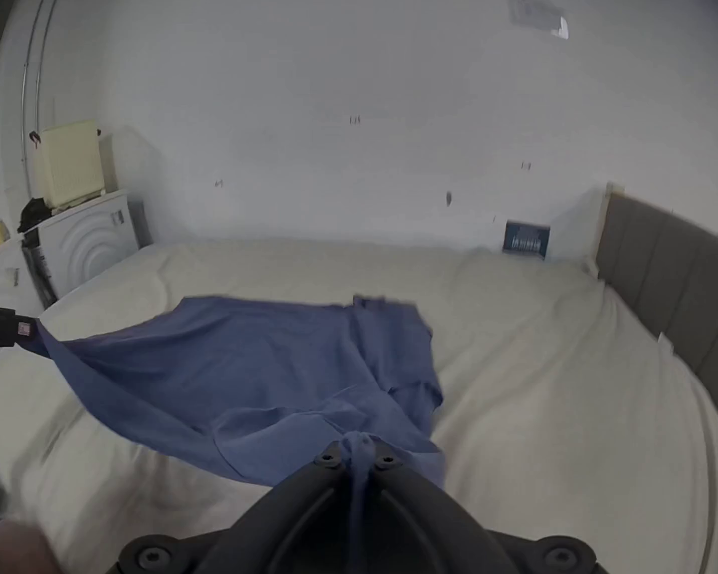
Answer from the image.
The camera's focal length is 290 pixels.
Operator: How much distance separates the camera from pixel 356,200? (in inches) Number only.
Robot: 41.9
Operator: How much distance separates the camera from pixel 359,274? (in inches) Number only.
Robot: 30.3
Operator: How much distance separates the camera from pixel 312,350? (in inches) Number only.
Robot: 16.8
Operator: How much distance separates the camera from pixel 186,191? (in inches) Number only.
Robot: 48.3
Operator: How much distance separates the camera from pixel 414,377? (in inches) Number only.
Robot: 14.3
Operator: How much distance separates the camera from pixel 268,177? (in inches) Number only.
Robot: 43.6
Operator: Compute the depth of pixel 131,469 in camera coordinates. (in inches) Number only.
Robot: 9.7
